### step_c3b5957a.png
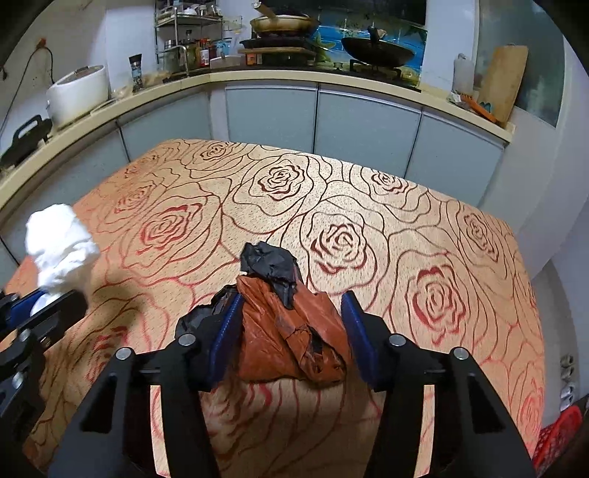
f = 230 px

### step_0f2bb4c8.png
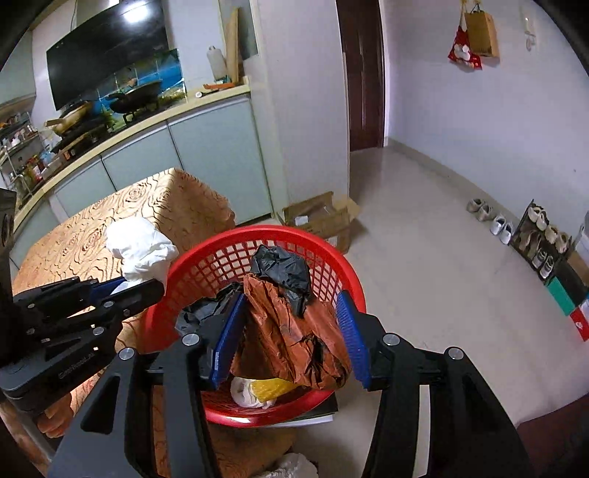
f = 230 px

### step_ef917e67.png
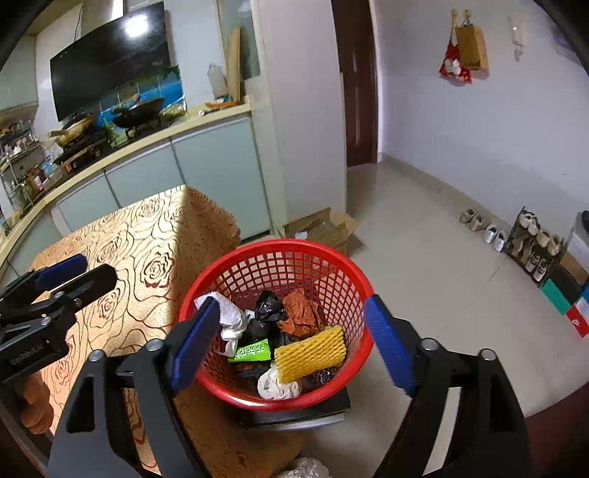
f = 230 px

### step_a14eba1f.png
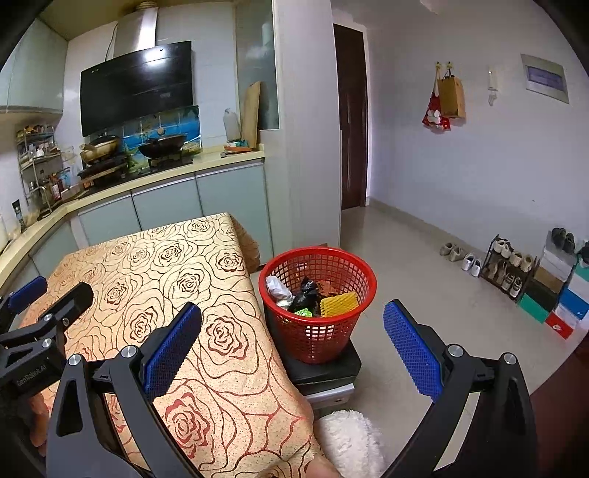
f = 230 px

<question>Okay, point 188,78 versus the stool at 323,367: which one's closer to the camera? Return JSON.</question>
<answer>{"estimate": "stool at 323,367"}</answer>
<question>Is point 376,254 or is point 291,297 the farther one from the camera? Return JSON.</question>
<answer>{"estimate": "point 376,254"}</answer>
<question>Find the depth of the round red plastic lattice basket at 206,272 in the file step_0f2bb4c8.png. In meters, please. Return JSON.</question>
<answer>{"estimate_m": 0.258}</answer>
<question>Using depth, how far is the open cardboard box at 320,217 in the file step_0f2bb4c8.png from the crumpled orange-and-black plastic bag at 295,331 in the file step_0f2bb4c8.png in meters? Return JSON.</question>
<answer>{"estimate_m": 0.908}</answer>
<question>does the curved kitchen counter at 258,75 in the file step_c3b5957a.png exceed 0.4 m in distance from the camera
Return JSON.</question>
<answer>{"estimate": true}</answer>
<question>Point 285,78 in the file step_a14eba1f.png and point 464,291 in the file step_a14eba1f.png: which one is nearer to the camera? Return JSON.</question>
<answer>{"estimate": "point 285,78 in the file step_a14eba1f.png"}</answer>
